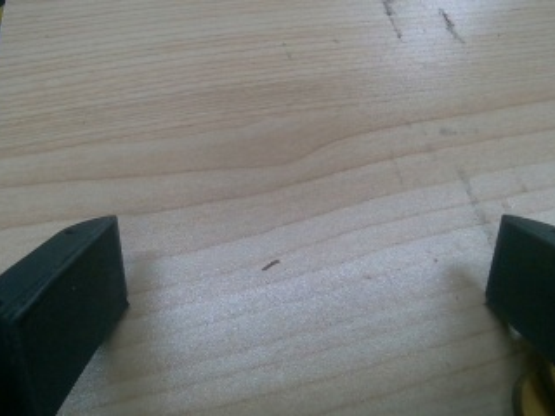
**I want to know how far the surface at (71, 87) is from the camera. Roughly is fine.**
13 cm

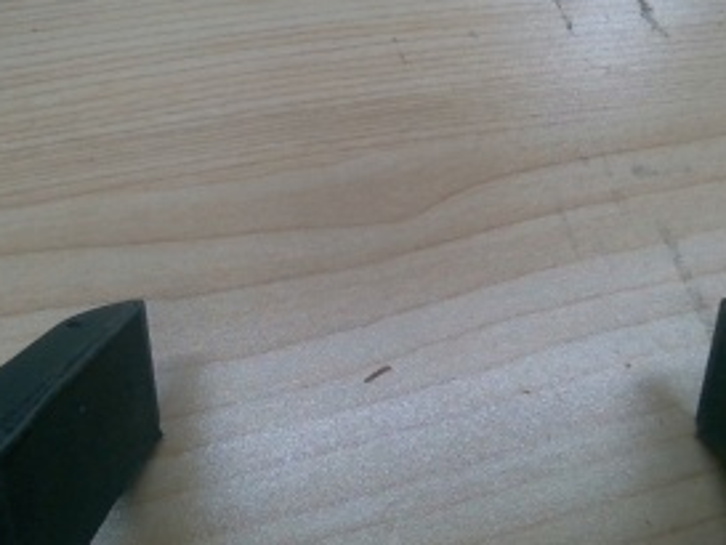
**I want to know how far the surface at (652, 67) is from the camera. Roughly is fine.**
14 cm

